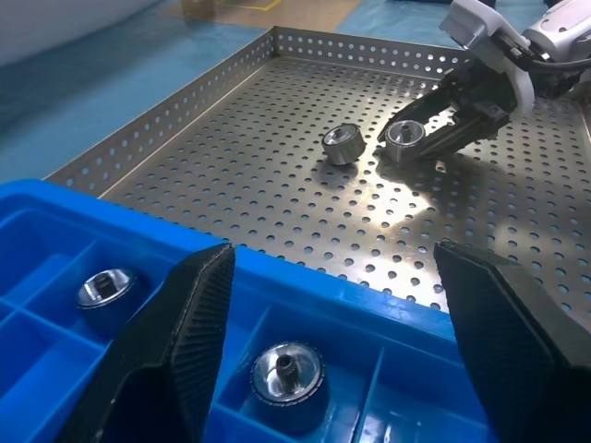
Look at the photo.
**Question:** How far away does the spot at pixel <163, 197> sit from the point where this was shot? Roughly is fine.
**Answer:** 12 inches.

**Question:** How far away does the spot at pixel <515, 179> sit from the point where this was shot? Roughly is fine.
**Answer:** 12 inches.

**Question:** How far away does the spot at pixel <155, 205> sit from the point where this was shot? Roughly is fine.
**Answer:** 12 inches.

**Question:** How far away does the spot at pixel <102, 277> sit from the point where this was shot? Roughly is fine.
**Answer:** 8 inches.

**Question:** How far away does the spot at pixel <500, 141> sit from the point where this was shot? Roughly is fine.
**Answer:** 14 inches.

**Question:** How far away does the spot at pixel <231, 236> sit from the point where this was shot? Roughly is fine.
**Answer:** 11 inches.

